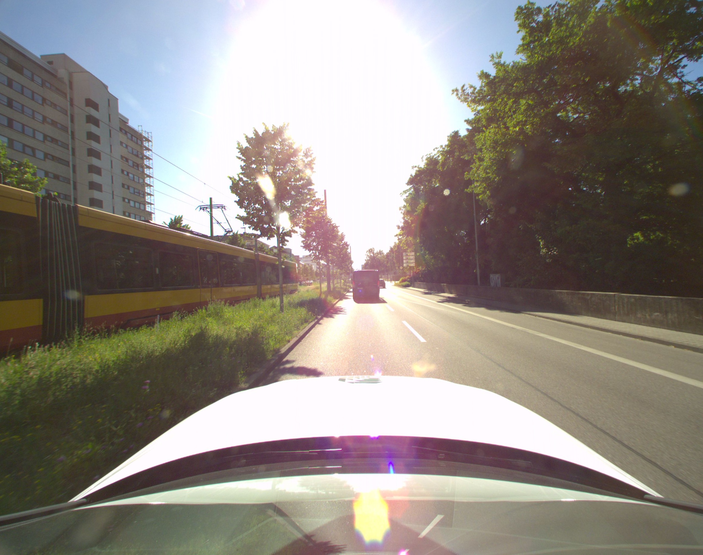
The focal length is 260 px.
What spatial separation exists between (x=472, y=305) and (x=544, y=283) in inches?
134

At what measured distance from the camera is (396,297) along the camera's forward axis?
2086 centimetres

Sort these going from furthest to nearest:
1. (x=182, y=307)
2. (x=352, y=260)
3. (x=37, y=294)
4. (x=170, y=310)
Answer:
1. (x=352, y=260)
2. (x=182, y=307)
3. (x=170, y=310)
4. (x=37, y=294)

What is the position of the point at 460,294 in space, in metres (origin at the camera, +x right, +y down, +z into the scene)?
(7.82, 1.41, 19.66)

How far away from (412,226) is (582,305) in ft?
53.4

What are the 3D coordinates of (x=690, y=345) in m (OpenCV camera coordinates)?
(6.63, 1.36, 5.22)

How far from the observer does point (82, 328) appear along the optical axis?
5.87m

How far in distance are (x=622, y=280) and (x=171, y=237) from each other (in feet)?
49.5

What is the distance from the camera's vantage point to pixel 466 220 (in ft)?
70.1

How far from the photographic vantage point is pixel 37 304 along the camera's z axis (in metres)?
5.21

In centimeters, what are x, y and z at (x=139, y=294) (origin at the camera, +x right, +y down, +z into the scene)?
(-620, 54, 752)

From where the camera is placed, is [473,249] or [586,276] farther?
[473,249]

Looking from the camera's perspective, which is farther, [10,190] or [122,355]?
[10,190]

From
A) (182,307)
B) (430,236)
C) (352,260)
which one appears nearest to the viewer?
(182,307)

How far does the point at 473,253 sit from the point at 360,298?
9236mm

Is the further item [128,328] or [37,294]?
[128,328]

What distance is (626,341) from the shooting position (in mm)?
5869

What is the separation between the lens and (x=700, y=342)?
17.4 ft

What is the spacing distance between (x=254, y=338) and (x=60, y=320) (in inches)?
168

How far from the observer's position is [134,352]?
459 cm

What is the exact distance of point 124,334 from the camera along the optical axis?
6671 mm

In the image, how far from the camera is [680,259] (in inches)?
293

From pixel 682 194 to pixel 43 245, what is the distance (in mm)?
20721
